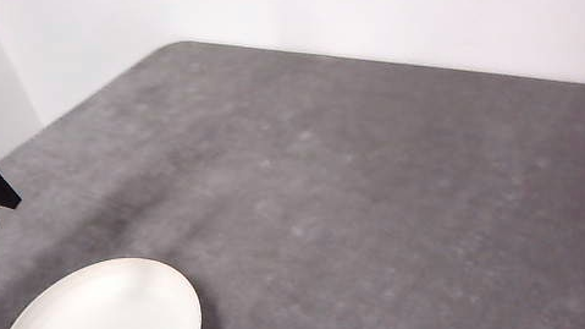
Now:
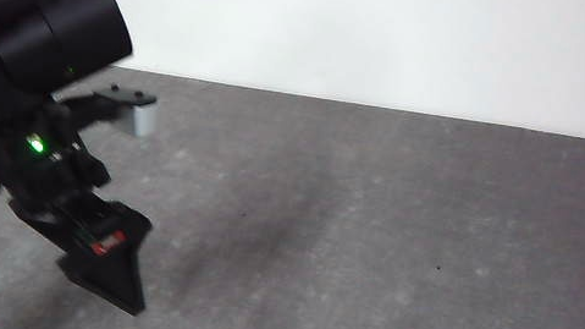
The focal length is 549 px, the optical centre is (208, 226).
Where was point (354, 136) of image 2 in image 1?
[513, 112]
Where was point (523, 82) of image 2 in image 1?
out of view
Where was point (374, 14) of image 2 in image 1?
out of view
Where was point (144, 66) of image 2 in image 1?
[268, 43]
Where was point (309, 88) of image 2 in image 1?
[456, 59]
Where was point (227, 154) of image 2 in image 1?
[357, 134]
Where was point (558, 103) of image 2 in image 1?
out of view
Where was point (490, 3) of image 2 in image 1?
out of view
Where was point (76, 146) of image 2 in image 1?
moved
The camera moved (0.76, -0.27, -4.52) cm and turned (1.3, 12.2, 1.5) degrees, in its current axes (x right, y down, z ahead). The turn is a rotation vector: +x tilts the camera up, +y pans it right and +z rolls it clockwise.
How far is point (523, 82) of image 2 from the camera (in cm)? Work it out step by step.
In image 1: out of view, so can't triangulate
Depth by eye ~ 70.3 cm
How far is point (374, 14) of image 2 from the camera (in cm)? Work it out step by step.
In image 1: out of view, so can't triangulate
Depth by eye ~ 73.6 cm
